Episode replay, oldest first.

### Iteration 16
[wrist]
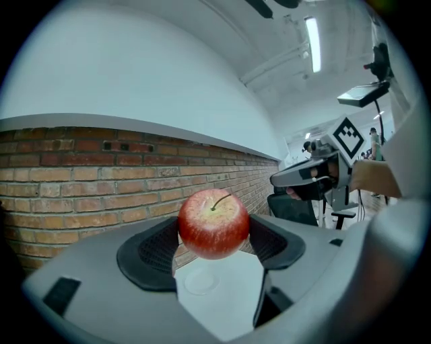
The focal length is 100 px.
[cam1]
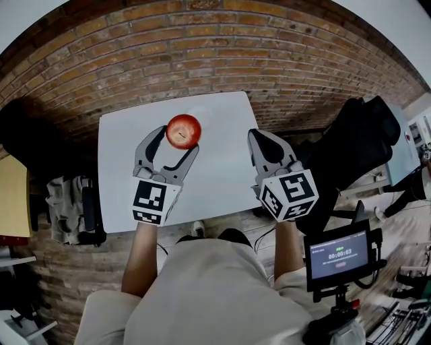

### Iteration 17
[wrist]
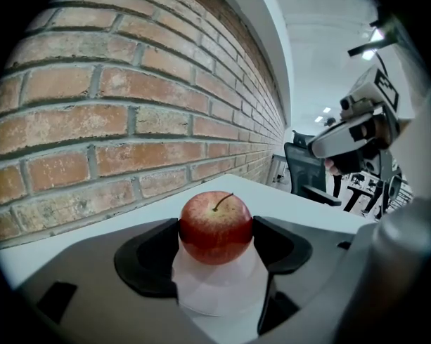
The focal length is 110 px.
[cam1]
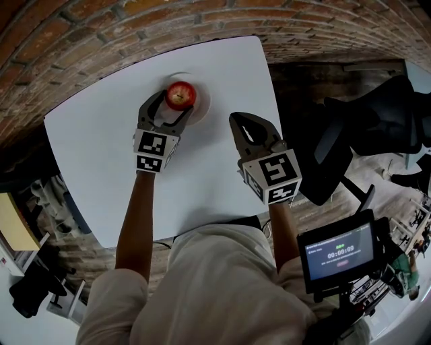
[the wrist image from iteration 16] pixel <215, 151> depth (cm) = 75.4
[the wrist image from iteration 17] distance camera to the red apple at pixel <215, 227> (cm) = 7.2
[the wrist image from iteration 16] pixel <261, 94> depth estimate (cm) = 222.0
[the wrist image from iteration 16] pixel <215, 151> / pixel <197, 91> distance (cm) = 42.0
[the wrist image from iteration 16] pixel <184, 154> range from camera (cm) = 55.4
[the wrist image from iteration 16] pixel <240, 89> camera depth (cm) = 119.4
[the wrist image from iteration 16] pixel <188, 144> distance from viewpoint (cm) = 57.9
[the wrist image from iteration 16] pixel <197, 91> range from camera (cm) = 52.3
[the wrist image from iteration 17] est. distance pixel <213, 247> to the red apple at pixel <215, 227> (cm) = 1.6
